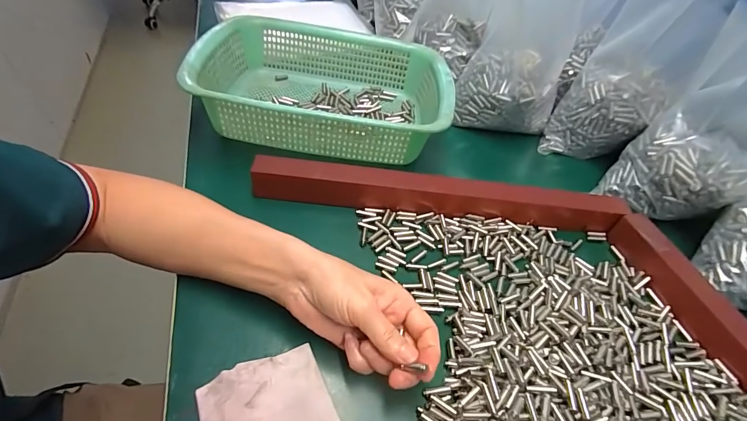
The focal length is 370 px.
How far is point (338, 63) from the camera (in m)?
0.435
